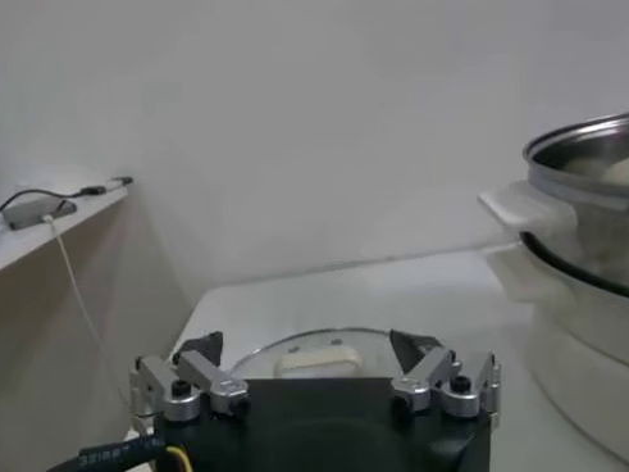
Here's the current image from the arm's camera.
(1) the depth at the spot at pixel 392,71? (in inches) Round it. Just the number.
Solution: 25
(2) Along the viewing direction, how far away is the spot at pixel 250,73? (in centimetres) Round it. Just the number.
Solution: 64
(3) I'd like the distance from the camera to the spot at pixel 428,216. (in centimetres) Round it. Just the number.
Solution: 71
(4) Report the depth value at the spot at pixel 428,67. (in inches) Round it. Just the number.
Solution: 25
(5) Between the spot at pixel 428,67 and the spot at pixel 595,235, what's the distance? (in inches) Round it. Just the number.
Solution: 17
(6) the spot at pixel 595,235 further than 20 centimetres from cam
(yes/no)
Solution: yes
